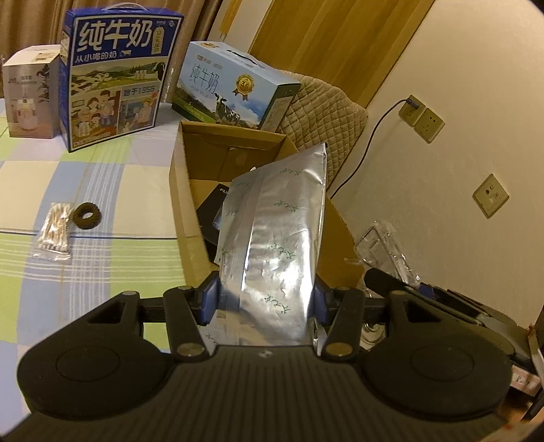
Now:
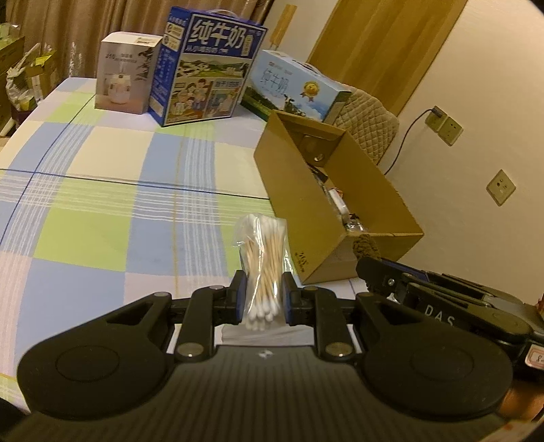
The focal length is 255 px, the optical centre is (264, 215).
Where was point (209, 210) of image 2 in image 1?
[100, 264]
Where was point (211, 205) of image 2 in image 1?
[104, 256]
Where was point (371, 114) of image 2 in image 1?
[333, 106]
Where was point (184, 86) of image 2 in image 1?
[83, 103]
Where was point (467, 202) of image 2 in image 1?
[448, 211]
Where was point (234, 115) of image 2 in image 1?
[158, 123]
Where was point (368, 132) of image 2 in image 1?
[330, 127]
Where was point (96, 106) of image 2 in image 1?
[11, 135]
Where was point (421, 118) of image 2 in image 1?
[394, 109]
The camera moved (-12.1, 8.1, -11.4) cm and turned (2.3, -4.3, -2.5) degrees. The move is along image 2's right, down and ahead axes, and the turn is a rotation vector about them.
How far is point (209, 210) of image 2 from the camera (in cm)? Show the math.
In image 1: (100, 264)
Lens distortion: too large to triangulate
Estimated depth ≈ 43.6 cm
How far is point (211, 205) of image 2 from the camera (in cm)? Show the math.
In image 1: (104, 256)
Lens distortion: too large to triangulate
Estimated depth ≈ 44.7 cm
